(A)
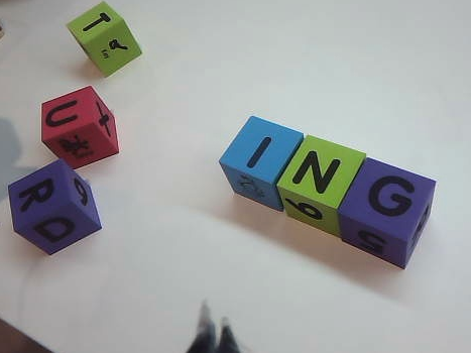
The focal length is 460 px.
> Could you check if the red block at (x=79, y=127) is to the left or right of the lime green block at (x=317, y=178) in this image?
Left.
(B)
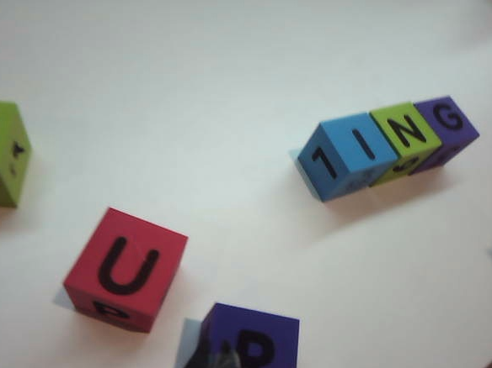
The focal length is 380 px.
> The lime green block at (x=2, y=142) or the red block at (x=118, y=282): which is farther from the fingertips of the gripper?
The lime green block.
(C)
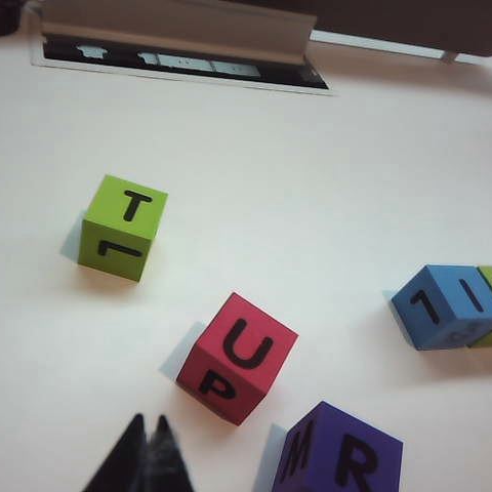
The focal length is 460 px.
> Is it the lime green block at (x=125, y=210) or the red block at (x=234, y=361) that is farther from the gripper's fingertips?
The lime green block.
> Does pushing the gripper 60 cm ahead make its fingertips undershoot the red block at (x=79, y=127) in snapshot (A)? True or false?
False.
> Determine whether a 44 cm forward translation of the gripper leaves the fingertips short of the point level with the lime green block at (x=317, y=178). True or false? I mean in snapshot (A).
False.
